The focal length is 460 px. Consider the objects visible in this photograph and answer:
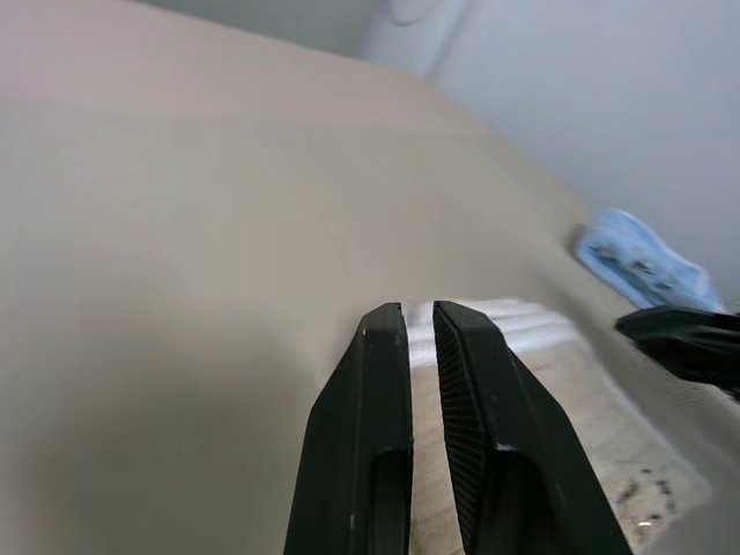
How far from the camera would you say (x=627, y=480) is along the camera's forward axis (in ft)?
0.68

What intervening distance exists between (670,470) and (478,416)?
227 millimetres

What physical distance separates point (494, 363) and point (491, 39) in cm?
94.2

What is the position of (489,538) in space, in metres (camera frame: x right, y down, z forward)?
(0.017, 0.037, 0.065)

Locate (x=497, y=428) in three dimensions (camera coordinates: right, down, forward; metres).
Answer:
(0.017, 0.020, 0.062)

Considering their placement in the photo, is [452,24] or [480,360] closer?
[480,360]

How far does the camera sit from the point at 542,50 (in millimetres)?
825

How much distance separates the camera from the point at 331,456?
0.198ft

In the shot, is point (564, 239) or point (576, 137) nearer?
point (564, 239)

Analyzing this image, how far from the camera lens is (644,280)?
427mm

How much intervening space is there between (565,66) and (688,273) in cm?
54.1

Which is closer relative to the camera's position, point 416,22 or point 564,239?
point 564,239

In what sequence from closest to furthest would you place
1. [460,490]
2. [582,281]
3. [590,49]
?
[460,490] < [582,281] < [590,49]

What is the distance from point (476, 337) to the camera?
0.08 metres

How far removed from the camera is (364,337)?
0.251 feet

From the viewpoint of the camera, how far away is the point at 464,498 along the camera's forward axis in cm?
6.8

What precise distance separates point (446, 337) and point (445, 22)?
98.5 centimetres

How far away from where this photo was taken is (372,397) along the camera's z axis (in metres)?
0.07

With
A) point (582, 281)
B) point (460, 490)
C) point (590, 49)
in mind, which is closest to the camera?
point (460, 490)

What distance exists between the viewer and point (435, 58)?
0.93m

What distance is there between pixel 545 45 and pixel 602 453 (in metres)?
0.82

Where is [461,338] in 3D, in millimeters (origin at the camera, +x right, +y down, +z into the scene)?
(15, 10, 76)
